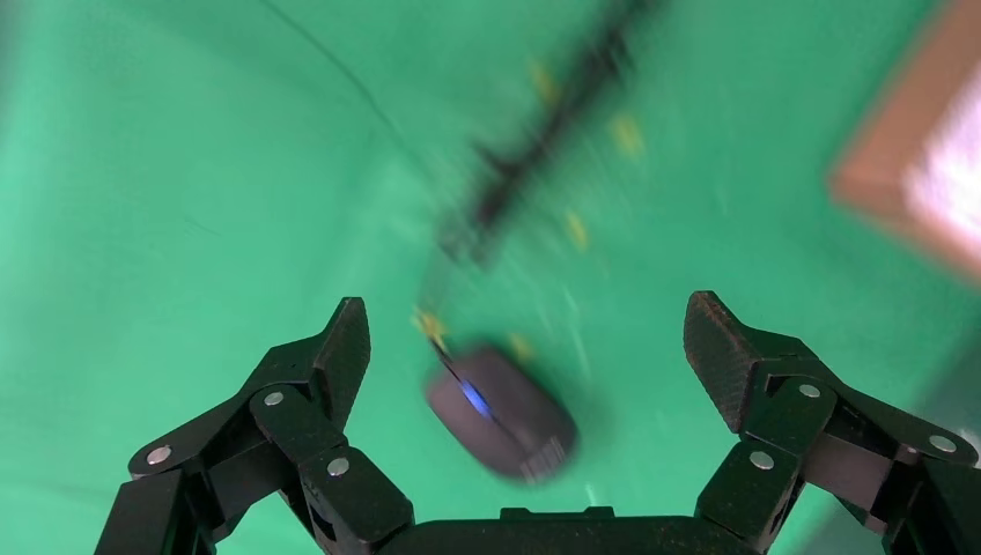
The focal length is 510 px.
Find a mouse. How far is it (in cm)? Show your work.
Pixel: (503, 409)
Edges: (464, 447), (529, 376)
Size in the image = √((529 − 464)² + (447 − 376)²) = 96 px
Physical size ≈ 6.3 cm
Depth = focal length × physical size / size in the image = 510 × 6.3 / 96 = 33.5 cm
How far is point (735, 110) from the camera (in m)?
0.273
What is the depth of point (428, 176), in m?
0.250
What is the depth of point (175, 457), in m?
0.086
